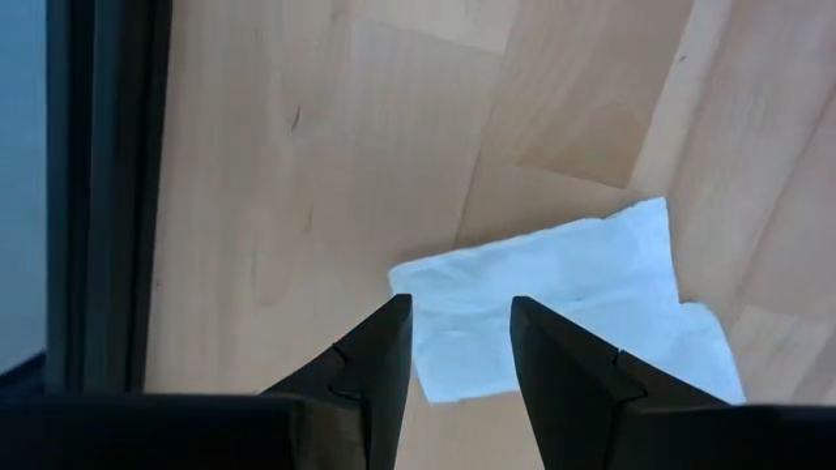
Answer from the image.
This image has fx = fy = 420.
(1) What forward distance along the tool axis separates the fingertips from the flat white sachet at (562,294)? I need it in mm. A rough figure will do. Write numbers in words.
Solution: twenty-six millimetres
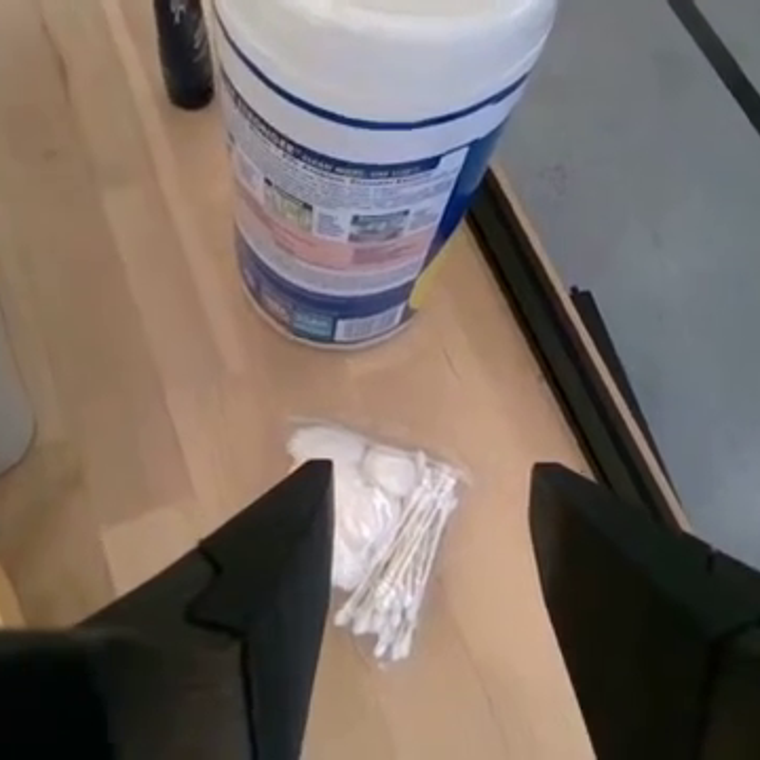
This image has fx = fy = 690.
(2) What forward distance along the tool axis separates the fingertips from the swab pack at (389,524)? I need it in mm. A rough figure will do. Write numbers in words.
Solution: one hundred seventy-five millimetres
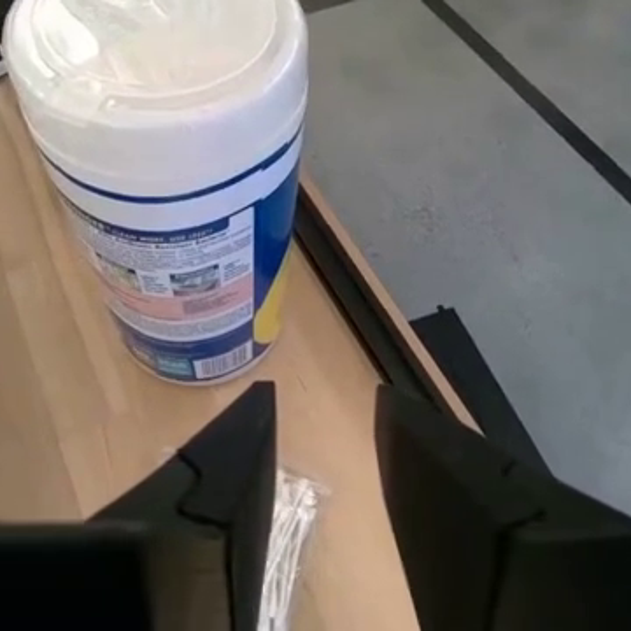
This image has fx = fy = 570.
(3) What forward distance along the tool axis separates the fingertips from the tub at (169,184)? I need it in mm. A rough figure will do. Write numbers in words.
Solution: ninety-eight millimetres
